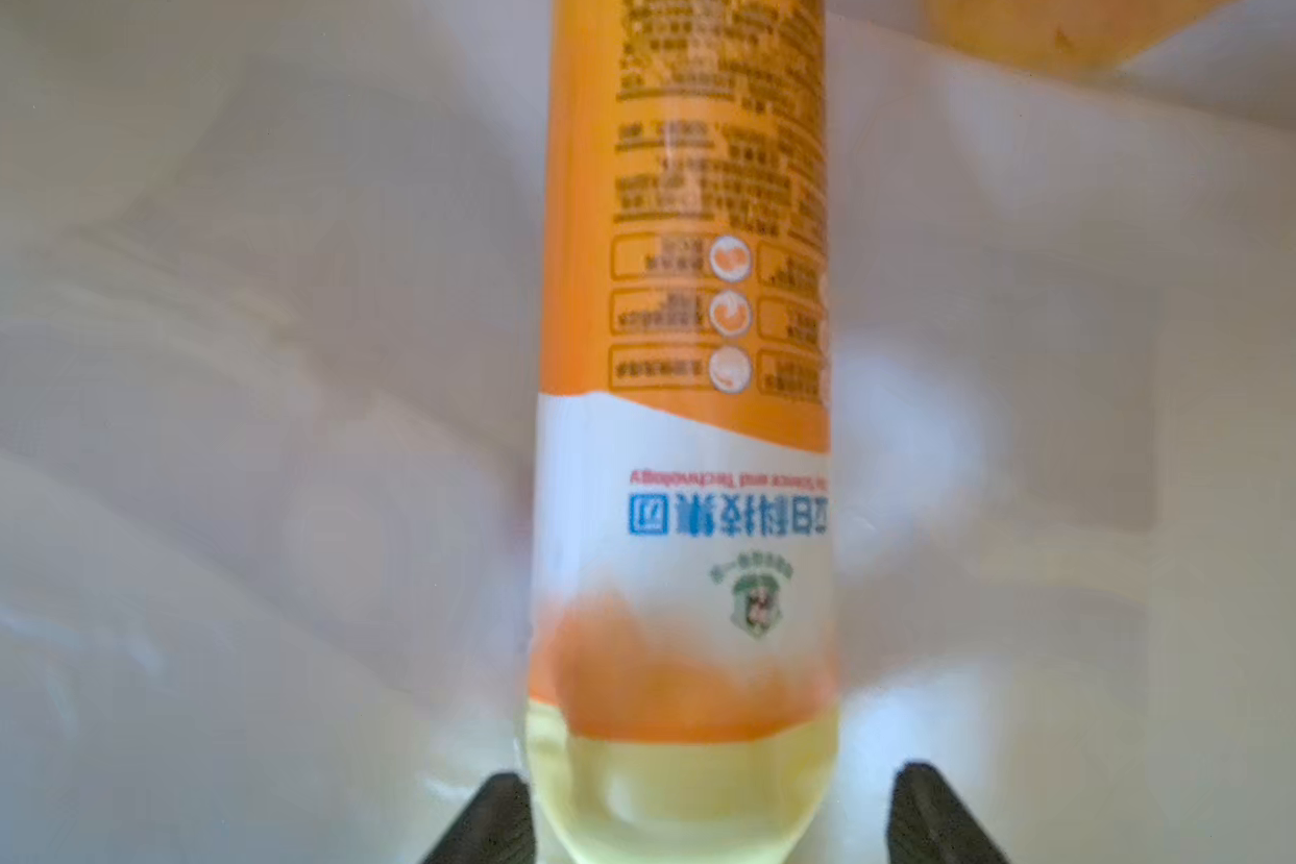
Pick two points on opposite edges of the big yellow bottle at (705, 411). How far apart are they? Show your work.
Real span ≈ 4.9 cm
Edge pixels: (539, 411), (828, 411)
Span in the image = 828 - 539 = 289 px
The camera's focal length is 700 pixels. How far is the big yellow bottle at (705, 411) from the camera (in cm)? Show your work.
Distance from the camera = focal length × real span / span in the image = 700 × 4.9 / 289 = 11.9 cm
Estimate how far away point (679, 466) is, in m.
0.106
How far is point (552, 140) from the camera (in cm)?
12.4
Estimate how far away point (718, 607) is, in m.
0.104
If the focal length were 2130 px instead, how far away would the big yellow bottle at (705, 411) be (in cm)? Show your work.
Distance from the camera = focal length × real span / span in the image = 2130 × 4.9 / 289 = 36.1 cm
